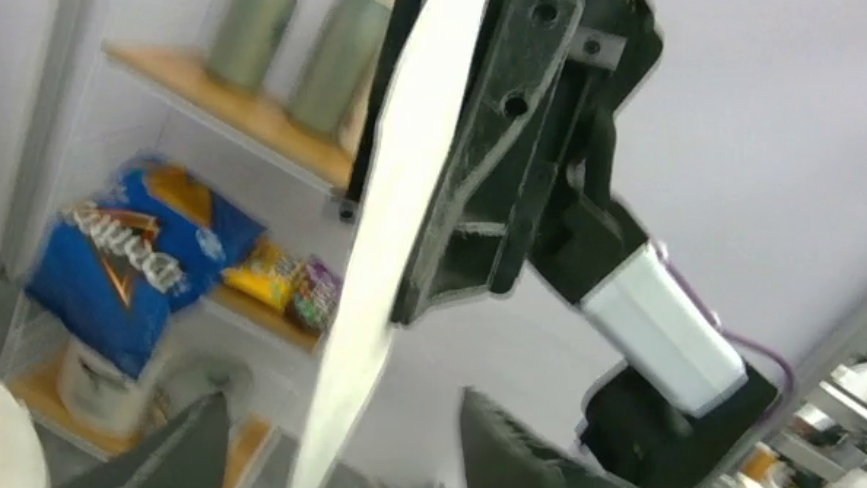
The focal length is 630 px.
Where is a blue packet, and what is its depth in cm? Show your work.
Pixel: (145, 243)
Endpoints: (68, 330), (199, 183)
Size in the image = √((199 − 68)² + (330 − 183)²) = 197 px
True size ≈ 20.8 cm
Depth = focal length × true size ÷ size in the image = 630 × 20.8 ÷ 197 = 66.5 cm
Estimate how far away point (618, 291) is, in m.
0.36
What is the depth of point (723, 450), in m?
0.45
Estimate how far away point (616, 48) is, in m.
0.21
